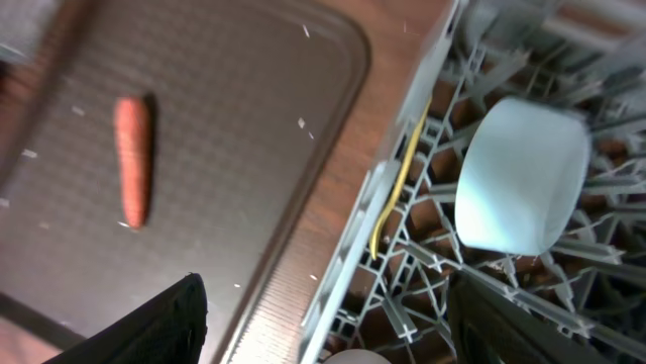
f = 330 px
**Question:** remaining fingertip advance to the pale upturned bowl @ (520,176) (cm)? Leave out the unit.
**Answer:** 11.3

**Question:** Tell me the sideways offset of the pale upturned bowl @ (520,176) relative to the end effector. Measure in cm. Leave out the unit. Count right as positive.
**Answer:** +12.3

